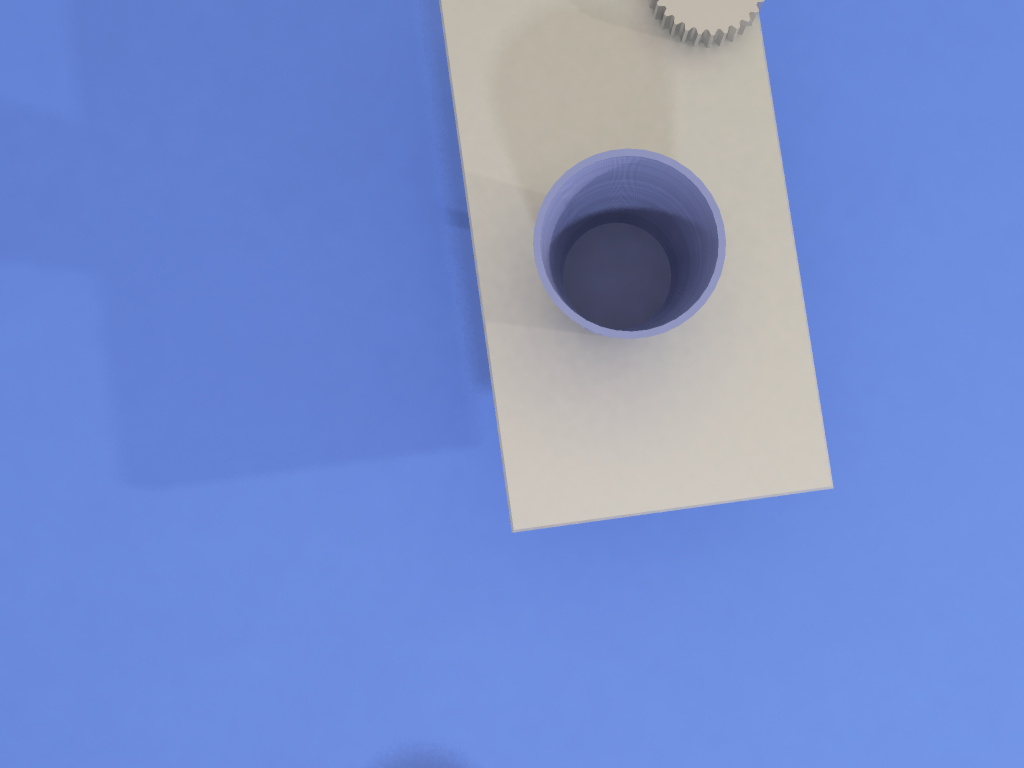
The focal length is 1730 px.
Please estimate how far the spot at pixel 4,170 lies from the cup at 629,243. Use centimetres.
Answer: 32.7 cm
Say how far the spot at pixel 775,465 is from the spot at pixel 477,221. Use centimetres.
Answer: 17.3 cm
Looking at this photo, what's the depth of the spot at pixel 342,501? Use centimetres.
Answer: 85.7 cm
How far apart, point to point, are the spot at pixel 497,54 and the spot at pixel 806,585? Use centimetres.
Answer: 29.9 cm
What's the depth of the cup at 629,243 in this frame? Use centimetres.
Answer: 77.8 cm
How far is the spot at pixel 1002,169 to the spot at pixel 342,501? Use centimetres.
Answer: 37.2 cm
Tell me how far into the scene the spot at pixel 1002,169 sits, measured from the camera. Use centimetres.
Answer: 87.6 cm
